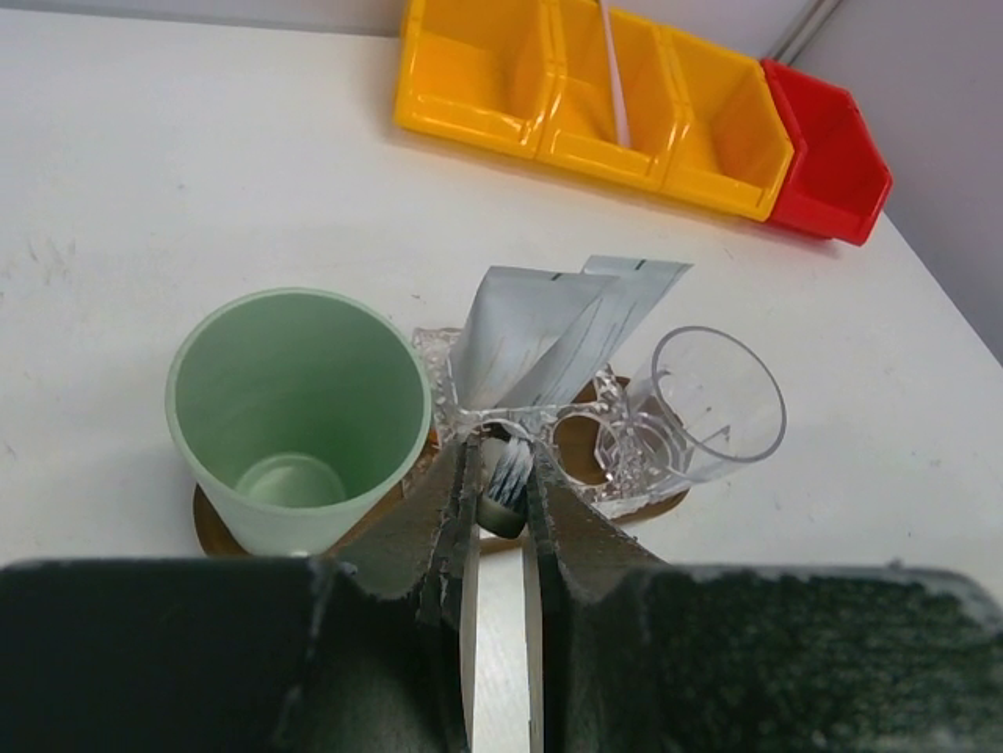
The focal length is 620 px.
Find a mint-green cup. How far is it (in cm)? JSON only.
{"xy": [301, 400], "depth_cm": 28.4}
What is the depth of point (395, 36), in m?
0.593
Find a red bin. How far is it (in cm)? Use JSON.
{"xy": [837, 184], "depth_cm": 65.1}
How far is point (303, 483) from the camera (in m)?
0.327
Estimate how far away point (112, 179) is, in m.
0.402
